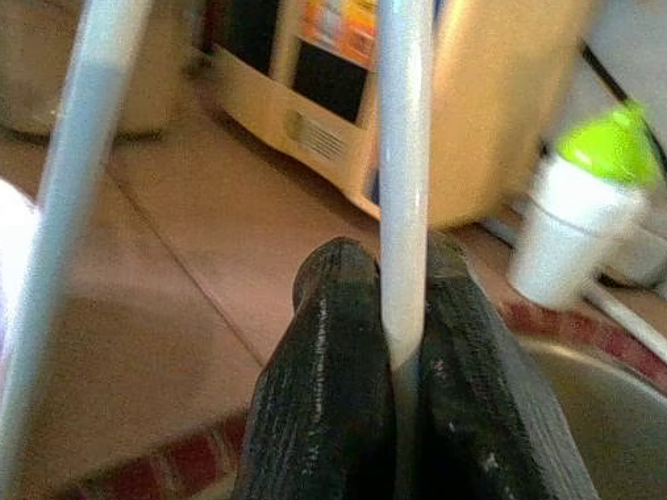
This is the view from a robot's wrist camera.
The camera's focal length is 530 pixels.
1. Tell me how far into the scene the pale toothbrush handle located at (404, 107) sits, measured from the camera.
6.4 cm.
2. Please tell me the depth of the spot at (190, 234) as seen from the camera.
That's 28.3 cm.
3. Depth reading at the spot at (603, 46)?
Looks like 33.5 cm.
